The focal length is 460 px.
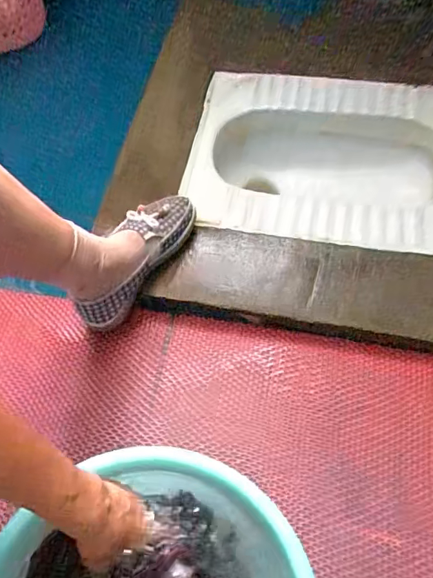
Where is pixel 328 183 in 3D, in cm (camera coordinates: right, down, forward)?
(21.5, -19.7, 91.2)

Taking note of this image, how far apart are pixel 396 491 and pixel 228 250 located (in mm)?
417

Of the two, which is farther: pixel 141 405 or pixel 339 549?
pixel 141 405

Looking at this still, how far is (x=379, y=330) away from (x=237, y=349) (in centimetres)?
20.2

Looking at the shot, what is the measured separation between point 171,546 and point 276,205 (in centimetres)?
54.2

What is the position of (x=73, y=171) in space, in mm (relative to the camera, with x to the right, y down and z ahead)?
(-200, -159, 651)

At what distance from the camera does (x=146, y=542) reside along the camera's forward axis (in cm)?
43.6

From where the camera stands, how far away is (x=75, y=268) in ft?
1.861

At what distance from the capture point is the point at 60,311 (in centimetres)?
71.4

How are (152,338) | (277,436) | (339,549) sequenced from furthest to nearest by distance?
1. (152,338)
2. (277,436)
3. (339,549)

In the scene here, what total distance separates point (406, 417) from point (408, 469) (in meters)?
0.068

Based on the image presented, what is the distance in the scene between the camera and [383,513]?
550mm

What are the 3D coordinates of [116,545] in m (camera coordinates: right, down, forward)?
(-0.097, 0.248, 0.412)

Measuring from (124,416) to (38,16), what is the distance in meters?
0.475

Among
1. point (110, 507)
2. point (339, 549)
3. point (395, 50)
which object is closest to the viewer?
point (110, 507)

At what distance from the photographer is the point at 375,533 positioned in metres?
0.535

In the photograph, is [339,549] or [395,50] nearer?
[339,549]

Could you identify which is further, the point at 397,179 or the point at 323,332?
the point at 397,179

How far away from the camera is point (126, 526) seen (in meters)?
0.420

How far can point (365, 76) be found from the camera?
917mm

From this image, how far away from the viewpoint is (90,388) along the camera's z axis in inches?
26.18

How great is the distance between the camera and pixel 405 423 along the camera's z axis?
23.84 inches

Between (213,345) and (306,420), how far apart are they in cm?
17.3
